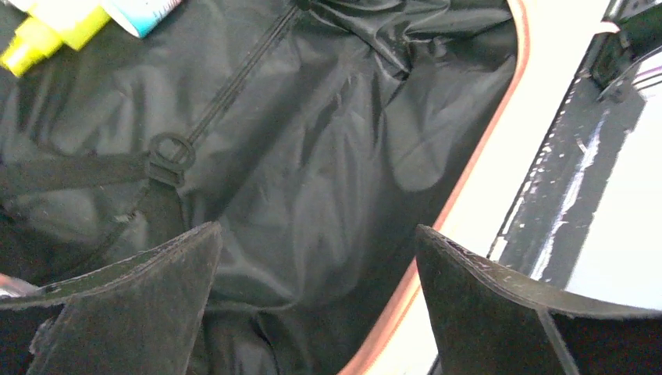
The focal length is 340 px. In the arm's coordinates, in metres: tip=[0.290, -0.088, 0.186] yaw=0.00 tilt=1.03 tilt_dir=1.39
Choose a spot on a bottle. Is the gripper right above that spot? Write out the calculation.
Bottle: at (62, 23)
Going straight down, the gripper lands at: (273, 228)
Offset right in the image ~ -0.167 m
Offset up in the image ~ 0.155 m
Image right, in the arm's axes = (cos(yaw), sin(yaw)) = (cos(0.00), sin(0.00)) = (1.000, 0.000)
Image up, in the arm's axes = (-sin(yaw), cos(yaw)) = (0.000, 1.000)
Move = offset right * image right + offset up * image up = -0.167 * (1.000, 0.000) + 0.155 * (0.000, 1.000) = (-0.167, 0.155) m
New position = tip + move = (0.290, -0.088) + (-0.167, 0.155) = (0.123, 0.067) m
Length of the move = sqrt((-0.167)**2 + 0.155**2) = 0.228 m
Lined up (within 0.02 m)? 0.228 >= 0.02, so no
